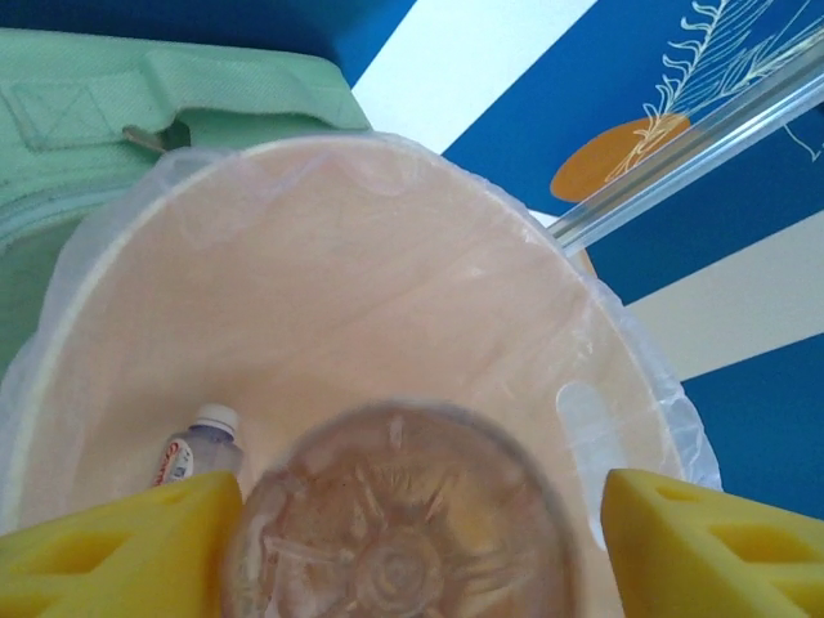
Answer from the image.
Query: Would the NumPy slice img[:, img.shape[1] // 2:] include the small bottle at pixel [200, 451]?
Result: no
Query: If you counted objects on each side of the photo's vertical midline, which side's count, right or left, would include the small bottle at pixel [200, 451]?
Result: left
